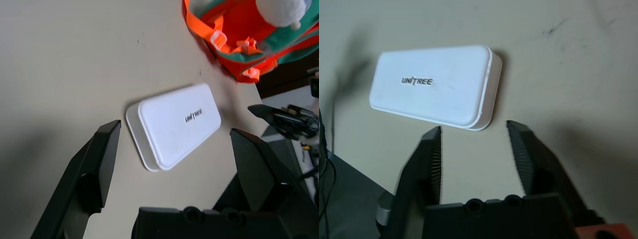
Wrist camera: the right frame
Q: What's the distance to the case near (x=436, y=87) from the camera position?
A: about 24.9 centimeters
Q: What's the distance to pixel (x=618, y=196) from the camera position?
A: about 15.3 centimeters
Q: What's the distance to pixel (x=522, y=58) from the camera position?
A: about 21.9 centimeters
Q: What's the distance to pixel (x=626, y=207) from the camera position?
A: about 14.9 centimeters
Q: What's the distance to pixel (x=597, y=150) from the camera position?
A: about 16.5 centimeters
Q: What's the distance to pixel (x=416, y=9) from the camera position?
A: about 35.5 centimeters
